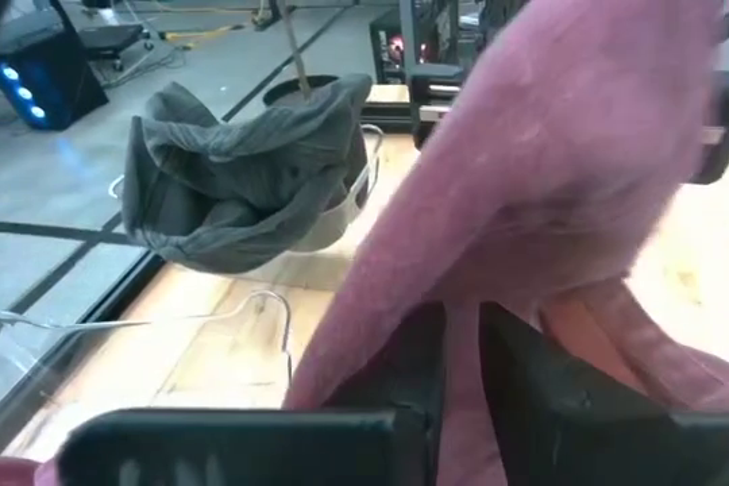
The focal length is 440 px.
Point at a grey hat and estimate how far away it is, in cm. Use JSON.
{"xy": [234, 184], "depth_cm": 33.6}
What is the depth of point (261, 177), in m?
0.338
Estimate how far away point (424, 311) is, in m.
0.099
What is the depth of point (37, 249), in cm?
192.7
